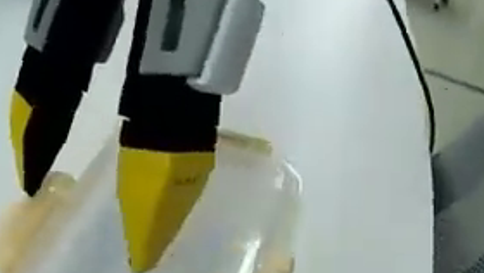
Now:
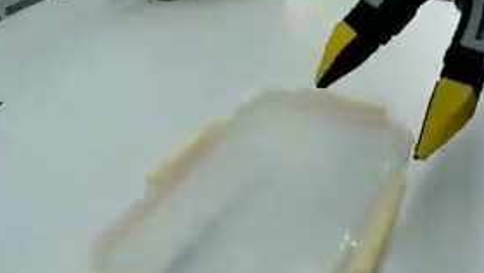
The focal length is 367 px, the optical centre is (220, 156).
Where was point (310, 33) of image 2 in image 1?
hidden
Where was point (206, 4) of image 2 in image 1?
out of view
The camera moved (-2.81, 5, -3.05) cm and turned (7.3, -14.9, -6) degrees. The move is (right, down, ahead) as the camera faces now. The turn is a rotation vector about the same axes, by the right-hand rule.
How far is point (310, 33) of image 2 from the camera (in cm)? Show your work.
Same point in image 1: hidden, so can't triangulate
Depth by eye ~ 49.1 cm
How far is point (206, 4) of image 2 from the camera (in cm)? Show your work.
Same point in image 1: out of view, so can't triangulate
Depth by eye ~ 64.9 cm
